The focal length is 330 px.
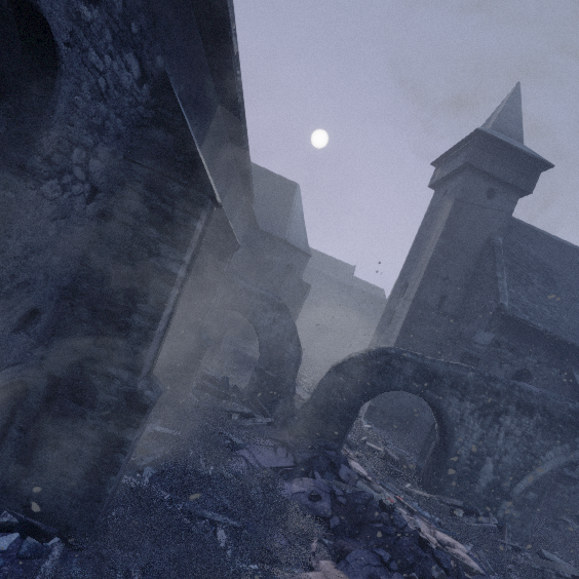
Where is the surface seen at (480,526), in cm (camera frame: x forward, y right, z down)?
(912, 539, 667)

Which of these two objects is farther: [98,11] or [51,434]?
[51,434]

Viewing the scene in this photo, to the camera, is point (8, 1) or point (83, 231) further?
point (83, 231)

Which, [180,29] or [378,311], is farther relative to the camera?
[378,311]

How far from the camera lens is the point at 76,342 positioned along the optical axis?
4272mm

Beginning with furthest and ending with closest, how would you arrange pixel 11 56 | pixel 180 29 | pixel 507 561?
pixel 507 561, pixel 180 29, pixel 11 56

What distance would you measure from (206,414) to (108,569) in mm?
5013

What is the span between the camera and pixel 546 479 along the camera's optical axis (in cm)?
990

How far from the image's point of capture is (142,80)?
4000 millimetres

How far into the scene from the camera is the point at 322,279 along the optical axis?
41782mm

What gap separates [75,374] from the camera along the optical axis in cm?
428

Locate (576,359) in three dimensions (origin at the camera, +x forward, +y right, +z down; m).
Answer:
(14.25, 12.49, 3.08)

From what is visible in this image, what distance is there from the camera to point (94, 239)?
426 centimetres

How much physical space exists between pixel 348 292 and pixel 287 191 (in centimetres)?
2046

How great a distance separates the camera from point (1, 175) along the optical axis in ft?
9.56

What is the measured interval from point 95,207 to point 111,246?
19.7 inches

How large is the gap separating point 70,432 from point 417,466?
10.7 meters

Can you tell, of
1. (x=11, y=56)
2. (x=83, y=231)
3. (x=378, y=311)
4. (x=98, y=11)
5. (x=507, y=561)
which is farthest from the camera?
(x=378, y=311)

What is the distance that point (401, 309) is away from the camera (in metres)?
17.1

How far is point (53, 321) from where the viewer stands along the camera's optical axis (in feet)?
13.8

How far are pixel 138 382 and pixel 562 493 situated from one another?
649 inches

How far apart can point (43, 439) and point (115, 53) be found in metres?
4.68

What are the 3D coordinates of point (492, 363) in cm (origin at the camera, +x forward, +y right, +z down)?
(1403, 870, 321)
